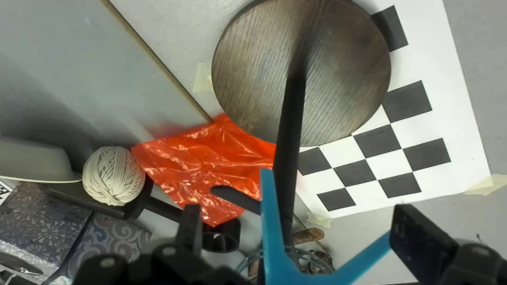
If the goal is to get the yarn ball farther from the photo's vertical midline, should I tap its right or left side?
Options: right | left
right
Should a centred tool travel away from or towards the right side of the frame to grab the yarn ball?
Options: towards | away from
away from
